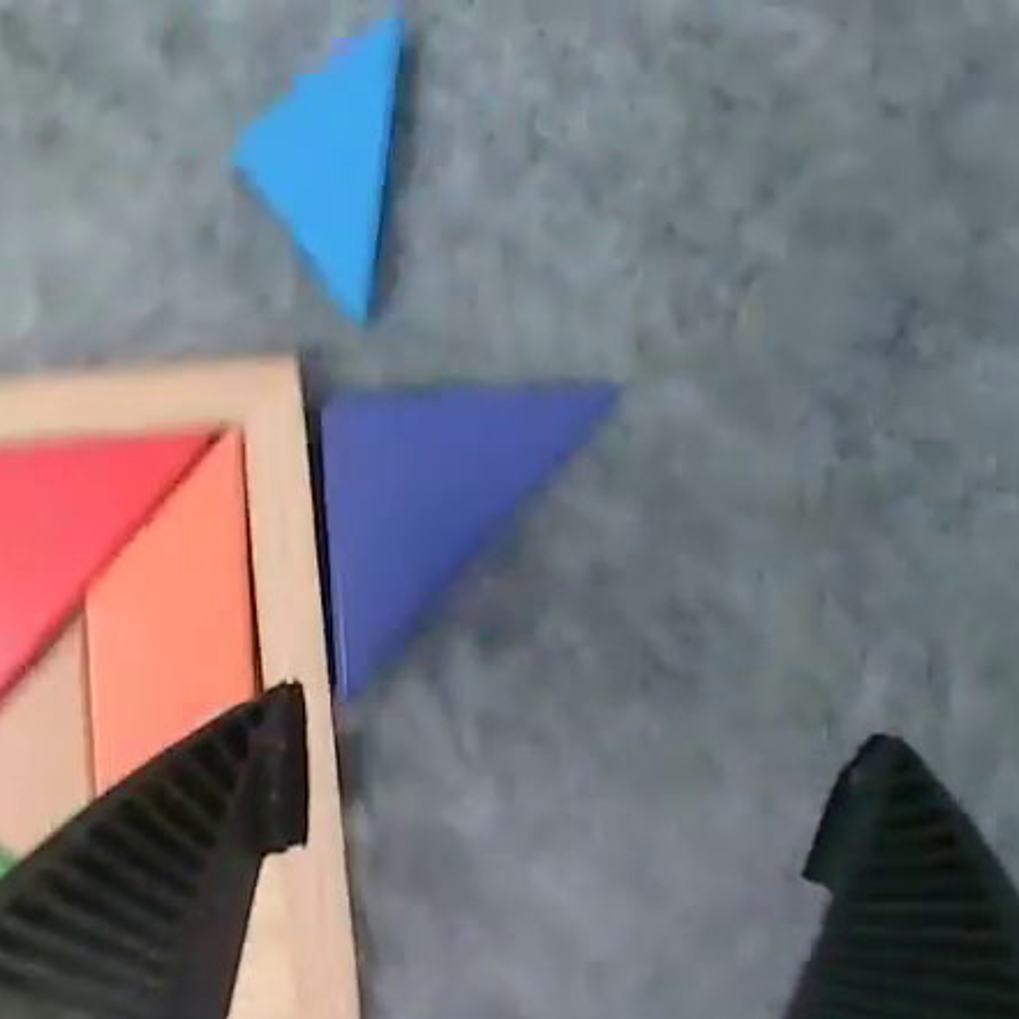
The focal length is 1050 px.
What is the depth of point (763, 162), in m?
0.18
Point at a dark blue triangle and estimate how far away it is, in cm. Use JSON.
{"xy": [426, 484], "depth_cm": 16.5}
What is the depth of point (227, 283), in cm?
17.0
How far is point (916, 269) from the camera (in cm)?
18.0
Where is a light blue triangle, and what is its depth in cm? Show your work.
Location: (333, 155)
Edge pixels: (237, 151), (390, 172)
Apparent size = sqrt((390 - 237)**2 + (172 - 151)**2) = 154 px
True size ~ 2.4 cm
Distance from the camera = focal length * true size / apparent size = 1050 * 2.4 / 154 = 16.4 cm
